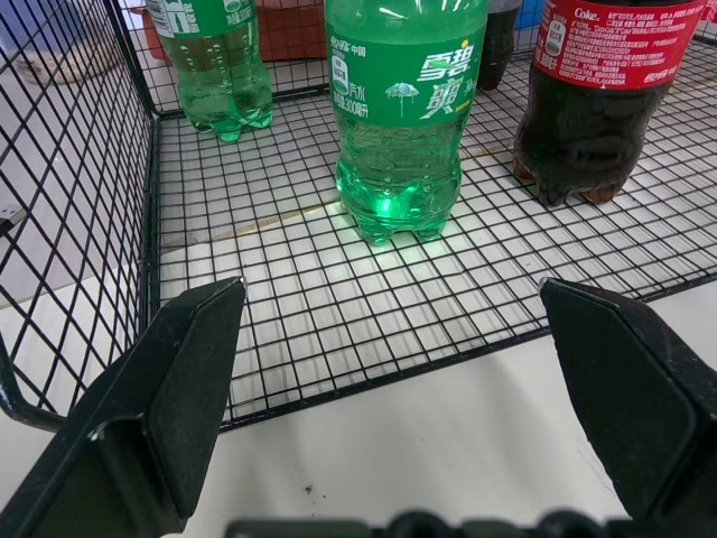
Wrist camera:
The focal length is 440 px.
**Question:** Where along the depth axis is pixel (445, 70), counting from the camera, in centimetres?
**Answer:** 16.0

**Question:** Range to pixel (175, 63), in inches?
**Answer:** 10.5

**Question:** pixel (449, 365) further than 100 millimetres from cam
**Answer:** Yes

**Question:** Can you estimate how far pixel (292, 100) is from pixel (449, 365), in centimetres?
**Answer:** 26.0

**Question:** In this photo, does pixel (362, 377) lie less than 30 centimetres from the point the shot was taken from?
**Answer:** Yes

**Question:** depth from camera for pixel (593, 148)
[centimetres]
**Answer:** 20.8

